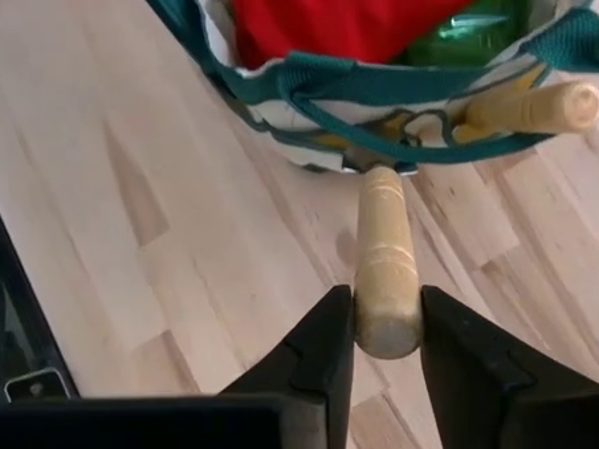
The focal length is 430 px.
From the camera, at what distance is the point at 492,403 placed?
5.9 cm

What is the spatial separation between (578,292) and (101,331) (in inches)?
14.56

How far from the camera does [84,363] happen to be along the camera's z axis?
37.4 cm

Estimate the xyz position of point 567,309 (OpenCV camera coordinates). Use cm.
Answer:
(18.6, 5.9, 27.8)

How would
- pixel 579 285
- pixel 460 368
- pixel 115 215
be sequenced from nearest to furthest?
pixel 460 368, pixel 579 285, pixel 115 215

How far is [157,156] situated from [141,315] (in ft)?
0.43

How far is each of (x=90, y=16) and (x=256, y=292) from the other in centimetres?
28.9

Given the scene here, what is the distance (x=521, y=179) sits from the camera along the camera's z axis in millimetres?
294

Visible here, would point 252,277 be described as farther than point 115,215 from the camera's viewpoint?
No

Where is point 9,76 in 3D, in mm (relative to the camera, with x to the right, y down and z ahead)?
(-261, -134, 423)

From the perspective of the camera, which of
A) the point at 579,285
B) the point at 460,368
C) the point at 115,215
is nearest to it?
the point at 460,368

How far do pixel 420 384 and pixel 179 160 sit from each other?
10.17 inches

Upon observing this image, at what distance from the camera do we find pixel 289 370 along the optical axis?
0.06 metres

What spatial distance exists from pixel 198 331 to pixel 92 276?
4.17 inches

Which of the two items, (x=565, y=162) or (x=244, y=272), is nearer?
(x=565, y=162)

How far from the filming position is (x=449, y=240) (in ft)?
1.00

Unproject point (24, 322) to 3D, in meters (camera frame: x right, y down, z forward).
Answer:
(-0.227, 0.082, 0.384)

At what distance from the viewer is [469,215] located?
30.2cm

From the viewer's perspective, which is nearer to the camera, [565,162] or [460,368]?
[460,368]

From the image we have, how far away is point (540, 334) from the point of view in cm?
28.1

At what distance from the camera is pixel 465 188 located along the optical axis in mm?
304

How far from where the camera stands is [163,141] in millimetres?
374

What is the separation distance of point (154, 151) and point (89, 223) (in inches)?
3.26
